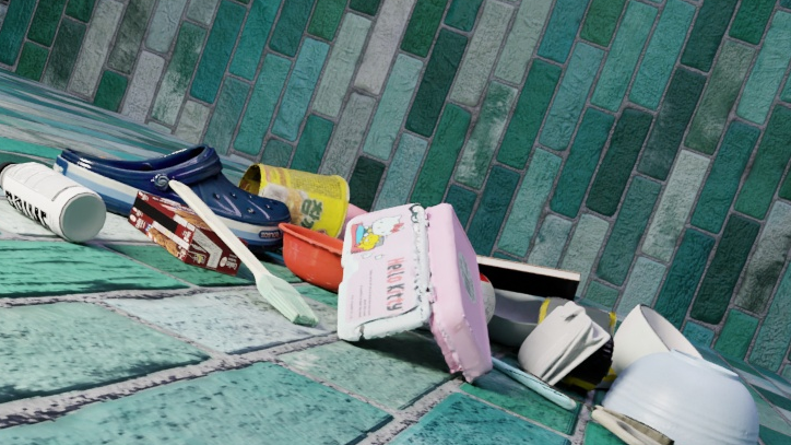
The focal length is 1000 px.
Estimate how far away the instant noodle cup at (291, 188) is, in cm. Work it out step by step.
Edge pixels: (241, 178), (347, 212)
Real size across the line of sight ≈ 13.1 cm
Apparent size = √((347 − 241)² + (212 − 178)²) = 111 px
Distance from the camera = focal length × real size / apparent size = 1000 × 13.1 / 111 = 118.0 cm
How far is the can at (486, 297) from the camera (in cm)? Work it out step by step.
Edge pixels: (410, 330), (482, 272)
Real size across the line of sight ≈ 9.2 cm
Apparent size = √((482 − 410)² + (330 − 272)²) = 92 px
Distance from the camera = focal length × real size / apparent size = 1000 × 9.2 / 92 = 100.0 cm
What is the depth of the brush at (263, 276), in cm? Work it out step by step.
Edge pixels: (167, 184), (315, 325)
Real size across the line of sight ≈ 16.9 cm
Apparent size = √((315 − 167)² + (325 − 184)²) = 204 px
Distance from the camera = focal length × real size / apparent size = 1000 × 16.9 / 204 = 82.8 cm
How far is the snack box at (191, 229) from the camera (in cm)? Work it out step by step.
Edge pixels: (135, 200), (237, 271)
Real size across the line of sight ≈ 11.3 cm
Apparent size = √((237 − 135)² + (271 − 200)²) = 124 px
Distance from the camera = focal length × real size / apparent size = 1000 × 11.3 / 124 = 91.1 cm
